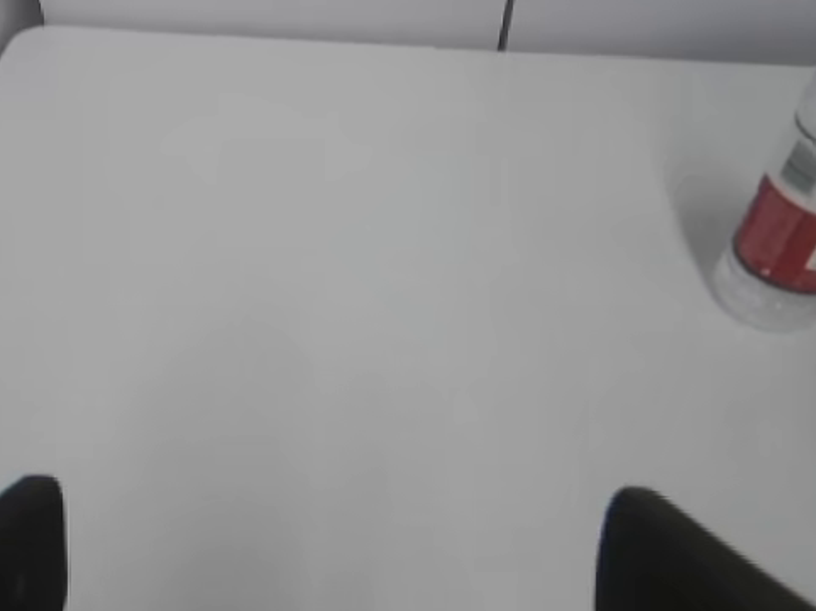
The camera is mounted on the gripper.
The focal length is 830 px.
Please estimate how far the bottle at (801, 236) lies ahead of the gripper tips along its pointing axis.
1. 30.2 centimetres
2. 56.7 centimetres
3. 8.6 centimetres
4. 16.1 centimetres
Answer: 1
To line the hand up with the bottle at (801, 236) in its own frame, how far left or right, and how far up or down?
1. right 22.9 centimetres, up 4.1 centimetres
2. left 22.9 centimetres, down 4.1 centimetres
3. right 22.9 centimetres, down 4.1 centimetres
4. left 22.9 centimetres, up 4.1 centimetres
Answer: 3
